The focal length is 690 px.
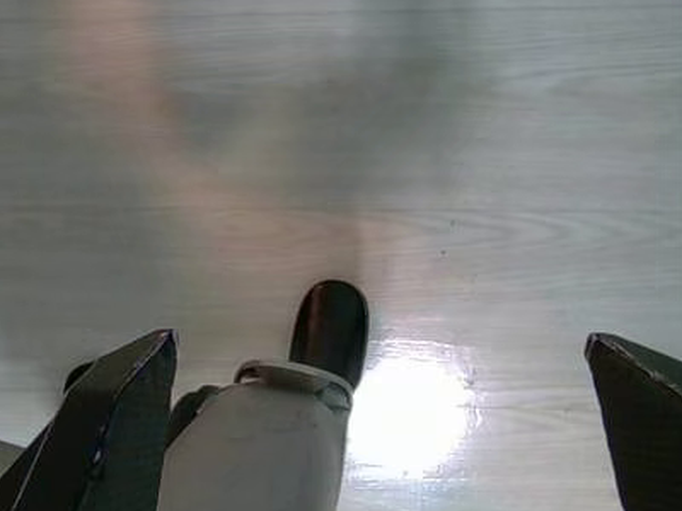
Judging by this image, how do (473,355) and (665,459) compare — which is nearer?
(665,459)

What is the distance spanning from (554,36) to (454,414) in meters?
0.354

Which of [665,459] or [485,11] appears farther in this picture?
[485,11]

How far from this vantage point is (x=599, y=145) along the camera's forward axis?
0.616 m

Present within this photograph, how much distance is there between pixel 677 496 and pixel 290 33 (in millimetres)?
612

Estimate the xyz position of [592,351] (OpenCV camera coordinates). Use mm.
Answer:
(42, 16, 115)

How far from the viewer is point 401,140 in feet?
2.065

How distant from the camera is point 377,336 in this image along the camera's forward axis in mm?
641

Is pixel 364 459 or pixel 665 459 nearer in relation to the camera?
pixel 665 459

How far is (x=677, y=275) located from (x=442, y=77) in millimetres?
271

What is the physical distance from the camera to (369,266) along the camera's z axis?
0.640 m

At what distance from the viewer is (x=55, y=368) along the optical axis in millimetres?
673

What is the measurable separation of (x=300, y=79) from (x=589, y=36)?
0.260m

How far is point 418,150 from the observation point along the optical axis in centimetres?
62.8

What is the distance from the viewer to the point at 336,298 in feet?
2.120

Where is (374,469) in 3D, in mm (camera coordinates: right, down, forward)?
(31, 200, 641)

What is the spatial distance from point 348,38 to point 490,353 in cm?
31.5

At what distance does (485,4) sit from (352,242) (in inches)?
9.74

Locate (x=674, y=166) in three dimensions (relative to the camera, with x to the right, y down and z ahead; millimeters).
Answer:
(293, -78, 610)

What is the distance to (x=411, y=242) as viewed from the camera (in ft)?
2.061

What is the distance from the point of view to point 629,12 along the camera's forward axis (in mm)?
616
